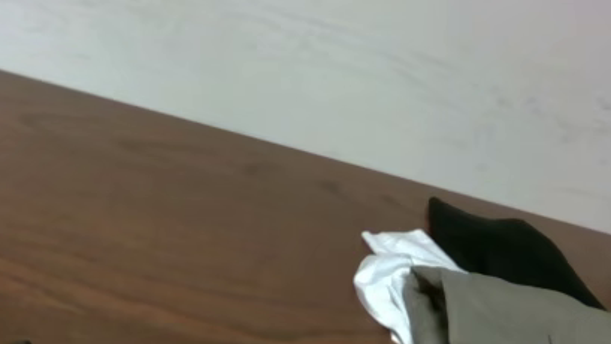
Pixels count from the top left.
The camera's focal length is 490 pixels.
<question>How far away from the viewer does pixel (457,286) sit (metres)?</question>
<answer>0.343 metres</answer>
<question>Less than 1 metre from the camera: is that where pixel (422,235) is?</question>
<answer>yes</answer>
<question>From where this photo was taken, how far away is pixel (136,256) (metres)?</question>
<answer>0.359 metres</answer>
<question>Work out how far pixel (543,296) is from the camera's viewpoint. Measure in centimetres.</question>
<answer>36.5 centimetres</answer>
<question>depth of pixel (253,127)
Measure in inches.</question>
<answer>24.3 inches</answer>
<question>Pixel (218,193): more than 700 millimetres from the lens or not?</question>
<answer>no</answer>
